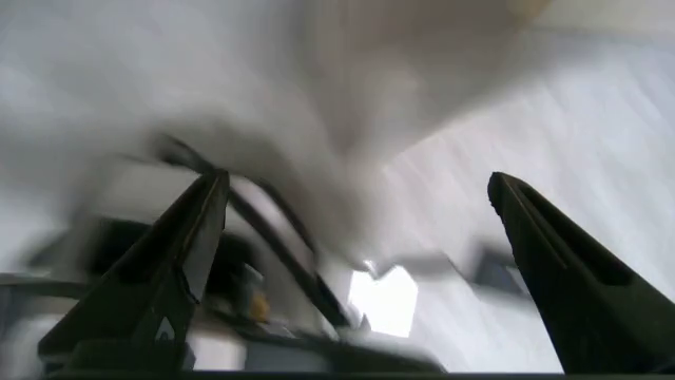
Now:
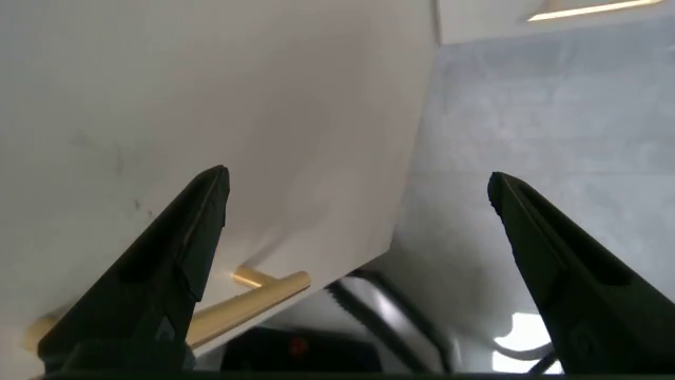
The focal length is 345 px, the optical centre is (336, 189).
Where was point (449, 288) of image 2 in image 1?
[326, 217]
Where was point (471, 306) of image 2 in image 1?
[342, 233]
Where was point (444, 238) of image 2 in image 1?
[328, 171]
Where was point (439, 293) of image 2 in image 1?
[316, 221]
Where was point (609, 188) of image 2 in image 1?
[460, 145]
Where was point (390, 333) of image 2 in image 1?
[269, 238]
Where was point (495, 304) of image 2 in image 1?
[361, 232]
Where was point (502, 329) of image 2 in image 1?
[364, 254]
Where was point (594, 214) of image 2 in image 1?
[446, 165]
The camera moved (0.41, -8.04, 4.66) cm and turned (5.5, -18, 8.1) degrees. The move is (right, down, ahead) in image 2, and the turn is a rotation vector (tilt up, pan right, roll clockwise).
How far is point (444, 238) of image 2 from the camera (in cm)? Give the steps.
Match in image 1: (328, 171)
Lens distortion: small
Corrected for the turn = (328, 171) rotated by (-5.5, 18, -8.1) degrees = (439, 198)
Parallax in y = 198 - 238 = -40 px
Pixels from centre = 198 - 189 = 9 px
Depth = (focal length × move down - pixels from centre × move ahead) / parallax = (345 × (-8.04) - 9 × 4.66) / (-40) = (-2773.8 - 41.94) / (-40) = -2815.74 / (-40) = 70.4 cm
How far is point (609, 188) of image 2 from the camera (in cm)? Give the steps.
Match in image 1: (460, 145)
Lens distortion: small
Corrected for the turn = (460, 145) rotated by (-5.5, 18, -8.1) degrees = (593, 145)
Parallax in y = 145 - 188 = -43 px
Pixels from centre = 145 - 189 = -44 px
Depth = (focal length × move down - pixels from centre × move ahead) / parallax = (345 × (-8.04) - (-44) × 4.66) / (-43) = (-2773.8 - (-205.04)) / (-43) = -2568.76 / (-43) = 59.7 cm
